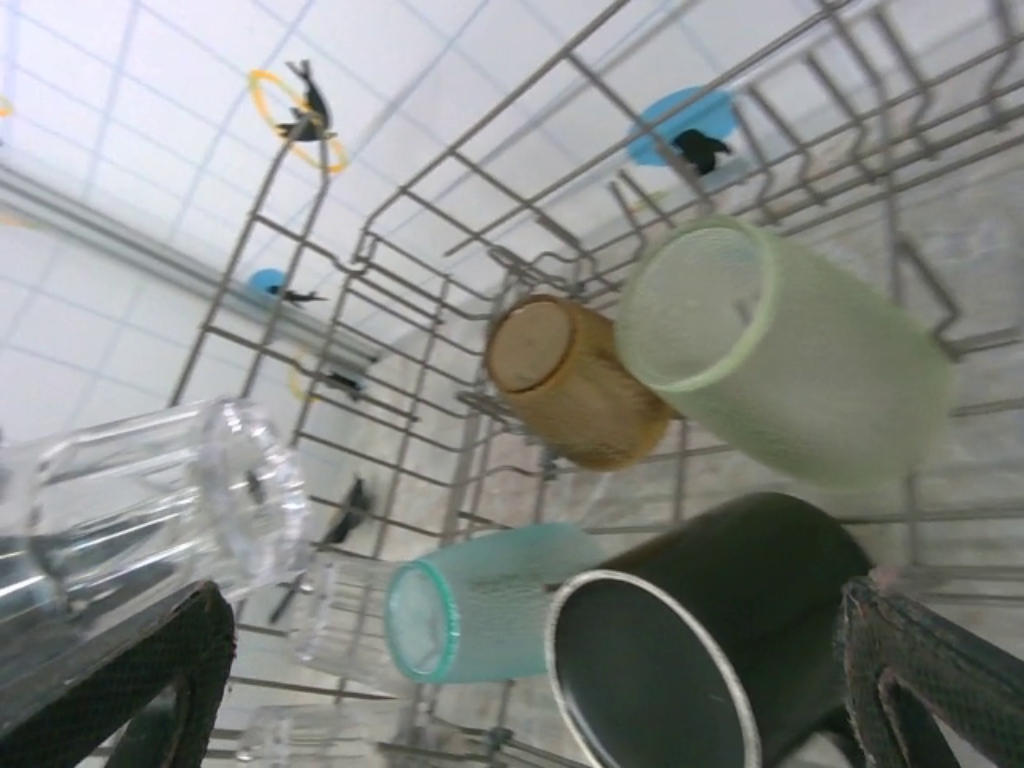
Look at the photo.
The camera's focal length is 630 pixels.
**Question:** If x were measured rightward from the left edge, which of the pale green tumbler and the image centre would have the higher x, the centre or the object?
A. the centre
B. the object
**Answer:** B.

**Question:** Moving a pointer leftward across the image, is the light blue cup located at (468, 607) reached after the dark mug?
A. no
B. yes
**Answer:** B.

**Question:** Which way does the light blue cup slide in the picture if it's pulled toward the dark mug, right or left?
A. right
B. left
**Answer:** A.

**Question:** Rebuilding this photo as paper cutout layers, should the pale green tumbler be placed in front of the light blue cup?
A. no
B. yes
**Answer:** B.

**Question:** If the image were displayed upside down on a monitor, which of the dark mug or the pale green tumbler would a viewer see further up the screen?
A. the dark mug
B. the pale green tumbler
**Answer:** A.

